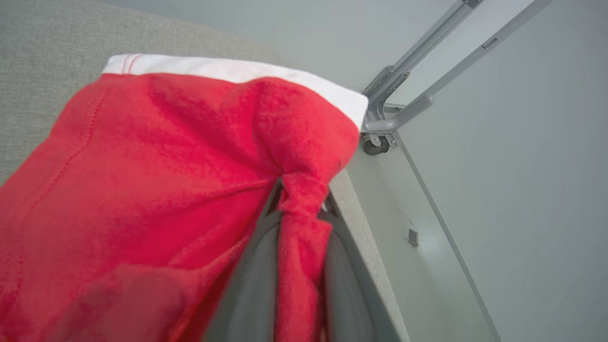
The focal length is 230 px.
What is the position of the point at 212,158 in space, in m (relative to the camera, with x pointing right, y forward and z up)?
(-0.042, 0.107, 0.004)

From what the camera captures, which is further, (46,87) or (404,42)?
(404,42)

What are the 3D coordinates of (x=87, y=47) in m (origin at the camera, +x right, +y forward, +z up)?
(-0.153, 0.157, 0.085)

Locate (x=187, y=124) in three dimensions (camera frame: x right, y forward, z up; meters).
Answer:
(-0.055, 0.111, 0.021)

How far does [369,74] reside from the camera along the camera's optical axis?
2.604 feet

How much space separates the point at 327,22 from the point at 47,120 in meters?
0.592

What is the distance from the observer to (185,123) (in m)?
0.111

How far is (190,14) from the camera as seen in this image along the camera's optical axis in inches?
17.93

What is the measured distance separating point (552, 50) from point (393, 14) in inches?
14.82

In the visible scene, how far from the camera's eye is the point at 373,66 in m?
0.762

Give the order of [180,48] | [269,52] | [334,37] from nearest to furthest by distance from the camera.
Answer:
[180,48]
[269,52]
[334,37]

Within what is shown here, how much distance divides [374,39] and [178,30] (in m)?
0.599

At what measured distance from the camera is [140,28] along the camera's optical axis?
191 millimetres

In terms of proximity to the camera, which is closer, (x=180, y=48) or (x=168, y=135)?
(x=168, y=135)

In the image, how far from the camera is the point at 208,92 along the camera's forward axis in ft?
0.359

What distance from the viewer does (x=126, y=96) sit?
0.112 meters

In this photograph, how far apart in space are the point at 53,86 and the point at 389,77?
87.6 cm

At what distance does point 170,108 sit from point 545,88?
2.515 feet

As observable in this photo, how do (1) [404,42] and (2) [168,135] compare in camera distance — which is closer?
(2) [168,135]

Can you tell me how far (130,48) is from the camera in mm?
174

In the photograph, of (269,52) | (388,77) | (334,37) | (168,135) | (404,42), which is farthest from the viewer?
(388,77)

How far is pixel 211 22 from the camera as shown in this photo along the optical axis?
1.581ft

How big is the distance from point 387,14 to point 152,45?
618 millimetres
